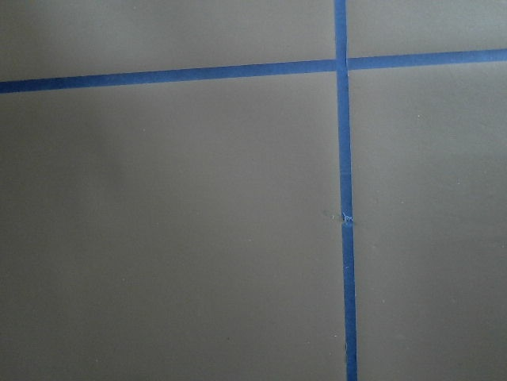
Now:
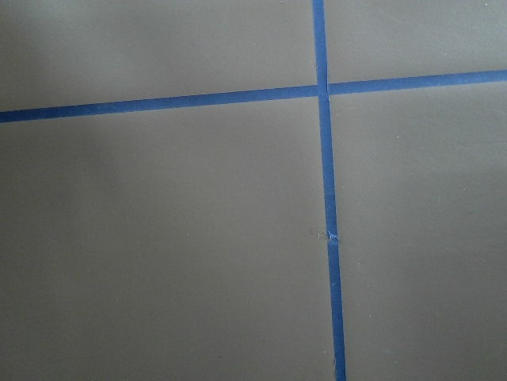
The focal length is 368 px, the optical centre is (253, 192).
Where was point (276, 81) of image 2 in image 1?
[293, 54]
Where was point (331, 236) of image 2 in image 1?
[346, 217]
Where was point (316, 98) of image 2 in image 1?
[334, 73]
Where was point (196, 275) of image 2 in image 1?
[205, 255]
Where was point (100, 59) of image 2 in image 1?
[108, 27]
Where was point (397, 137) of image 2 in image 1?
[417, 116]
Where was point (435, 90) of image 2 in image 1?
[459, 67]
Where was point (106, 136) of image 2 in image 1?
[114, 110]
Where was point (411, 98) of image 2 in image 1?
[434, 75]
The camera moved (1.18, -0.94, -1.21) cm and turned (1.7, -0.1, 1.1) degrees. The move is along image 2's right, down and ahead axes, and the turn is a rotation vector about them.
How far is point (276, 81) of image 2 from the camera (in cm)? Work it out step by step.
Match in image 1: (293, 54)
Lens distortion: small
Corrected for the turn = (293, 54) rotated by (-1.7, 0.1, -1.1) degrees = (291, 66)
Parallax in x = 291 − 276 = 15 px
Pixels from centre = 291 − 253 = 38 px
Depth = (focal length × move right − pixels from centre × move ahead) / parallax = (368 × 1.18 − 38 × (-1.21)) / 15 = (434.24 − (-45.98)) / 15 = 480.22 / 15 = 32.0 cm
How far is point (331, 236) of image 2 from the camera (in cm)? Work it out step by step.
Match in image 1: (346, 217)
Lens distortion: small
Corrected for the turn = (346, 217) rotated by (-1.7, 0.1, -1.1) degrees = (347, 226)
Parallax in x = 347 − 331 = 16 px
Pixels from centre = 347 − 253 = 94 px
Depth = (focal length × move right − pixels from centre × move ahead) / parallax = (368 × 1.18 − 94 × (-1.21)) / 16 = (434.24 − (-113.74)) / 16 = 547.98 / 16 = 34.2 cm
